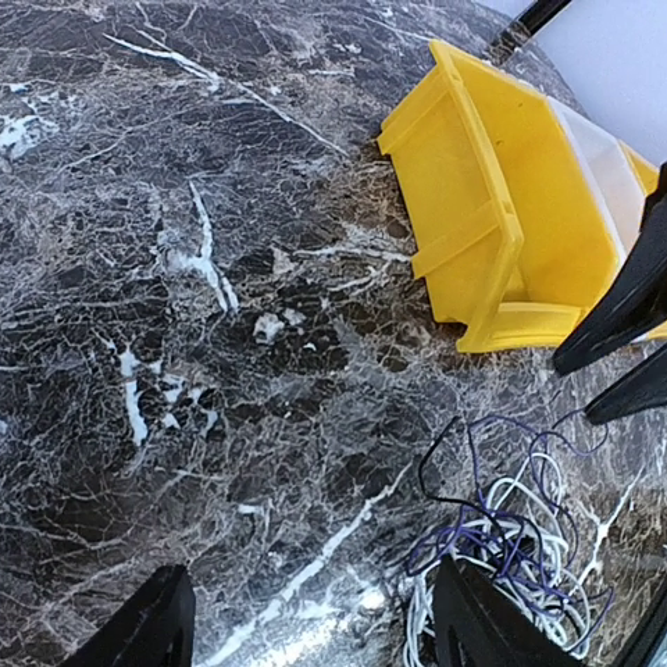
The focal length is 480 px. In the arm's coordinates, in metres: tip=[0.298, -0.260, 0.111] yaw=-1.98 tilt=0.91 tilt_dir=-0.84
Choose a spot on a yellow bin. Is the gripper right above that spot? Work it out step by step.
Yellow bin: pixel (492, 281)
Where the gripper would land: (197, 553)
Error right in the image ~ 0.117 m
Error up in the image ~ 0.118 m
Image right, in the arm's axes = (cos(yaw), sin(yaw)) = (cos(-1.98), sin(-1.98)) = (-0.398, -0.917)
Image up, in the arm's axes = (-sin(yaw), cos(yaw)) = (0.917, -0.398)
Move = error right * image right + error up * image up = 0.117 * (-0.398, -0.917) + 0.118 * (0.917, -0.398) = (0.062, -0.154) m
Goal = tip + move = (0.298, -0.260) + (0.062, -0.154) = (0.360, -0.414) m
Distance to move = sqrt(0.062**2 + (-0.154)**2) = 0.166 m
Lined up (within 0.02 m)? 0.166 >= 0.02, so no
